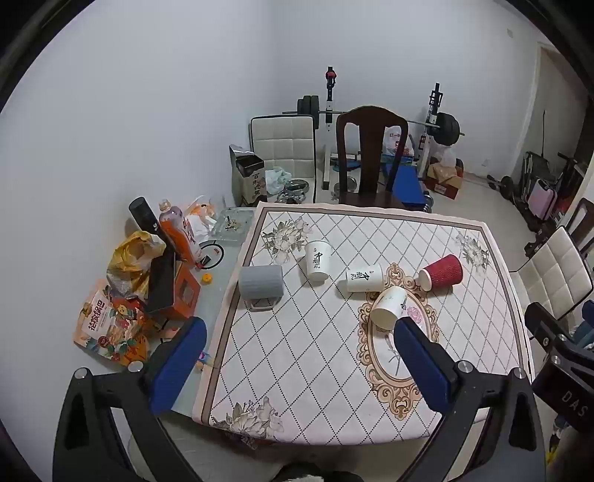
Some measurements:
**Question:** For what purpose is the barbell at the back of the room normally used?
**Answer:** Weight training

**Question:** How far is the patterned tablecloth at pixel <297, 370> from me, looking through this camera? A rough figure will do. Answer in a sentence.
**Answer:** The distance from the camera to the patterned tablecloth at pixel <297, 370> is 44 cm.

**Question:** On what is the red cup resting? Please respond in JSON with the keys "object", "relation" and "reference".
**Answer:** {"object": "red cup", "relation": "on", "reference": "table covered with a patterned cloth"}

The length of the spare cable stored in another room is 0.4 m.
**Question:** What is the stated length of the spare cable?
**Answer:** 0.4 m

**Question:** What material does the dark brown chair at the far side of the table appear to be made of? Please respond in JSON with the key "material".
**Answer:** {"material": "wood"}

**Question:** Could you estimate how far the grey ribbed mug at pixel <260, 282> is from the camera? A rough figure will do. Answer in a sentence.
**Answer:** Measured from the camera, the grey ribbed mug at pixel <260, 282> is 50 cm away.

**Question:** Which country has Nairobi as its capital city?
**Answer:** Nairobi is the capital city of Kenya.

